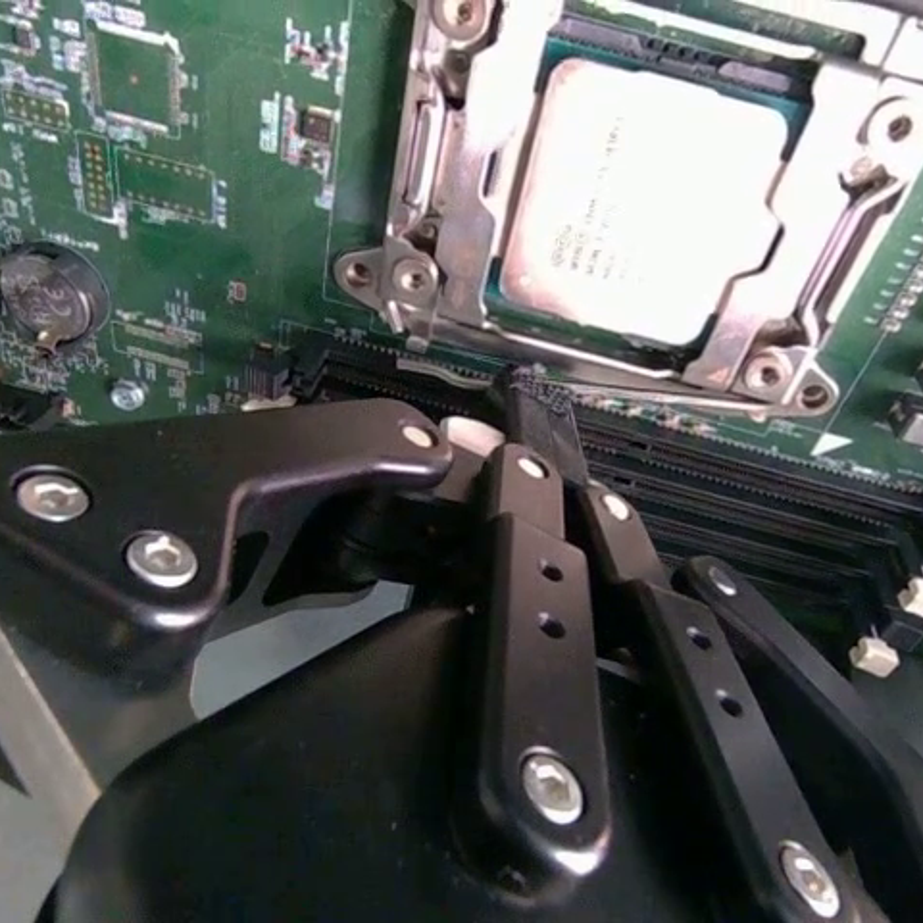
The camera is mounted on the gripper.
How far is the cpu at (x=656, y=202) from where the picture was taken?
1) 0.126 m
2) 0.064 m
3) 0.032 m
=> 1)
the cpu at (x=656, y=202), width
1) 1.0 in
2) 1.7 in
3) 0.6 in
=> 2)
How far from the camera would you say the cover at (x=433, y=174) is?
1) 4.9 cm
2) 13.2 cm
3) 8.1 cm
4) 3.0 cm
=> 2)
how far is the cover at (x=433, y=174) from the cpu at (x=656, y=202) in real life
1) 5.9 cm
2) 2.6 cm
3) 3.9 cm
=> 3)
